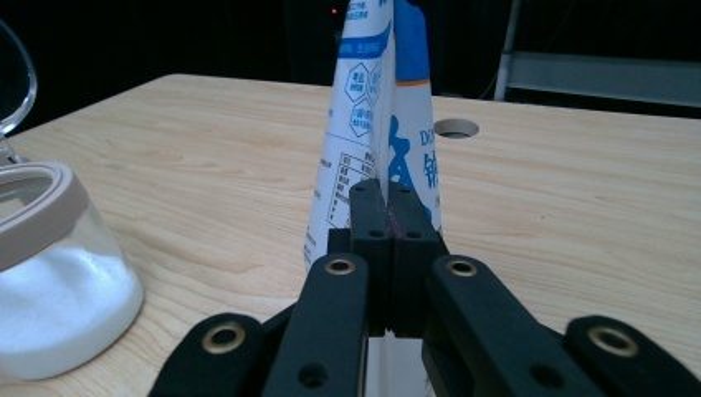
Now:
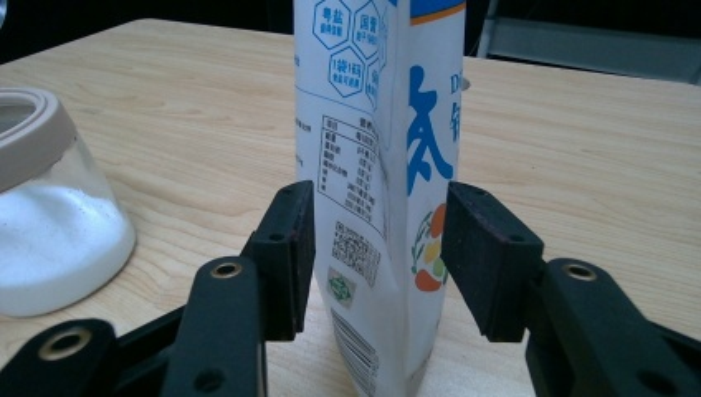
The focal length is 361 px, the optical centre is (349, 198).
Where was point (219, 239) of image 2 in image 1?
[222, 297]
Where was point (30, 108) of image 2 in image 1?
[49, 180]
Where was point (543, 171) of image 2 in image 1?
[553, 221]
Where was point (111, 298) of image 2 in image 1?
[115, 361]
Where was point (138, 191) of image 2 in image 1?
[150, 247]
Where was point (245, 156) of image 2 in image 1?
[254, 210]
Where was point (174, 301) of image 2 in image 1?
hidden
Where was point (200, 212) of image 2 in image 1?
[207, 269]
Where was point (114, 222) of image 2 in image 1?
[122, 283]
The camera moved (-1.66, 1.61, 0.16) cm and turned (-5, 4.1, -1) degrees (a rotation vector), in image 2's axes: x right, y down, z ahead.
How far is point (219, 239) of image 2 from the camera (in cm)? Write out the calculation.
Same point in image 1: (222, 297)
Lens distortion: small
With the camera's turn undone = (222, 297) rotated by (5, -4.1, 1) degrees = (194, 264)
Disparity in x = 194 − 219 = -25 px
Pixels from centre = 194 − 349 = -155 px
Depth = (focal length × move right − pixels from centre × move ahead) / disparity = (361 × (-1.66) − (-155) × 0.16) / (-25) = (-599.26 − (-24.8)) / (-25) = -574.46 / (-25) = 23.0 cm
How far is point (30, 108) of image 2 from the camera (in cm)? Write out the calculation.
Same point in image 1: (49, 180)
Lens distortion: small
With the camera's turn undone = (49, 180) rotated by (5, -4.1, 1) degrees = (0, 140)
Disparity in y = 140 − 108 = 32 px
Pixels from centre = 140 − 198 = -58 px
Depth = (focal length × move down − pixels from centre × move ahead) / disparity = (361 × 1.61 − (-58) × 0.16) / 32 = (581.21 − (-9.28)) / 32 = 590.49 / 32 = 18.5 cm
